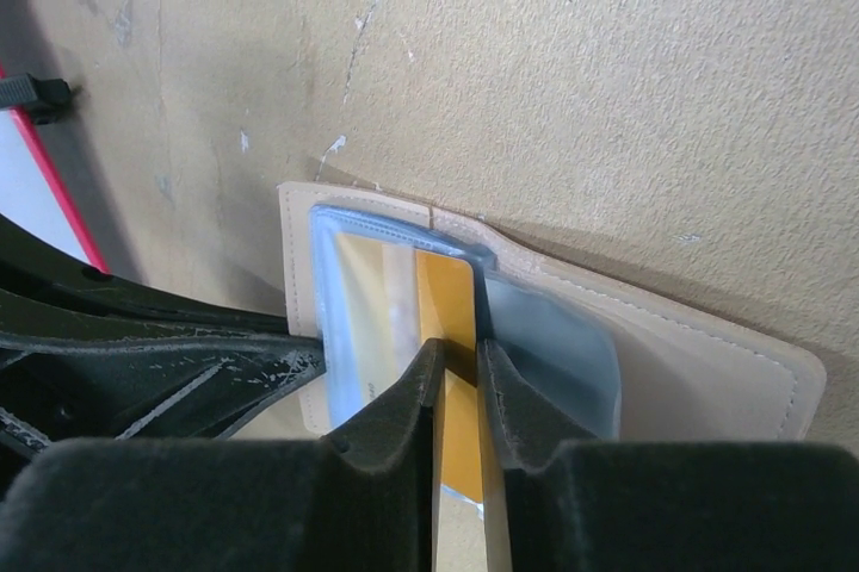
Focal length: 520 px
Operator: Quick one: depth of the gold card at [445, 298]? I need it in cm. Leave out the unit.
Robot: 14.4
Operator: What lateral offset do the fingertips have to make up to be aligned with the gold card at [445, 298]? I need it in cm. Leave out the unit. Use signs: + is left.
Robot: 0.4
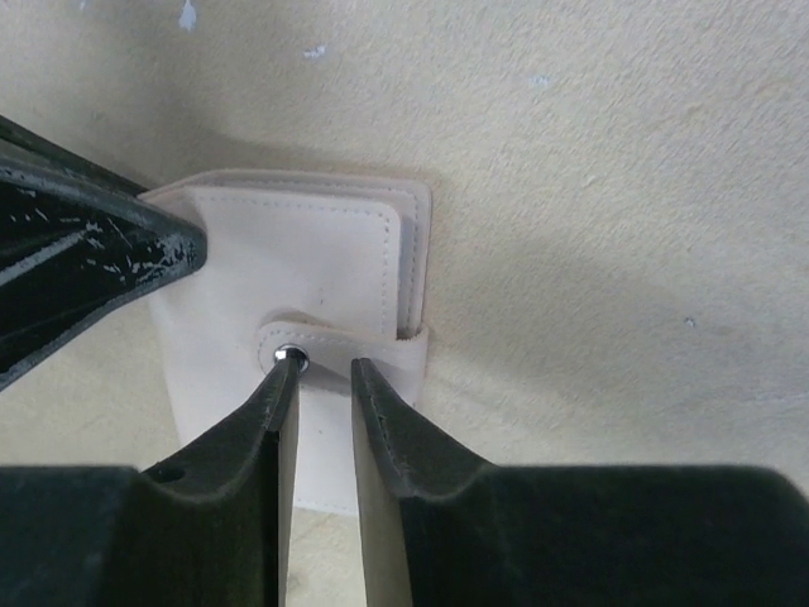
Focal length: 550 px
Operator: Quick one: depth of the snap strap at [353, 342]? I need it in cm. Leave out the unit.
Robot: 14.8
Operator: What lateral offset do the fingertips have to make up to be aligned with the snap strap at [353, 342]? I need it in cm. Leave out the unit. Positive means left.
Robot: -0.8
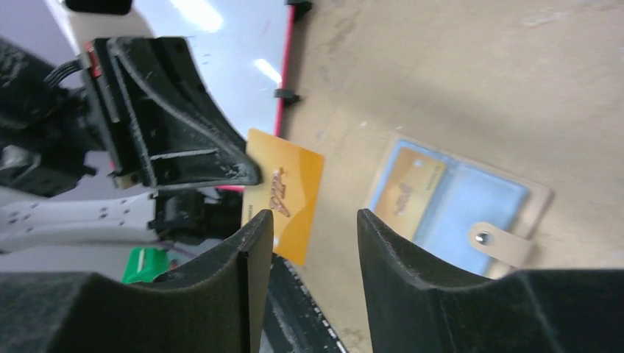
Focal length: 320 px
Operator: Quick one: depth of the holder at [471, 209]? I need it in cm. Leave out the unit.
Robot: 27.4
Operator: What lateral offset do the fingertips have to make up to be aligned with the holder at [471, 209]? I need it in cm. Leave out the unit. Use signs: + is left.
Robot: -13.3
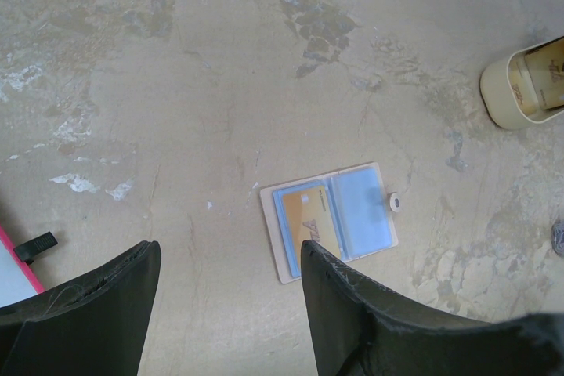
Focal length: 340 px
Operator: Quick one: depth of the black clip? I need it in cm. Leave out the unit.
Robot: 26.9
Operator: What lateral offset do the fingertips have to make up to be aligned with the black clip? I need it in cm. Leave out the unit. Positive means left.
Robot: 16.2
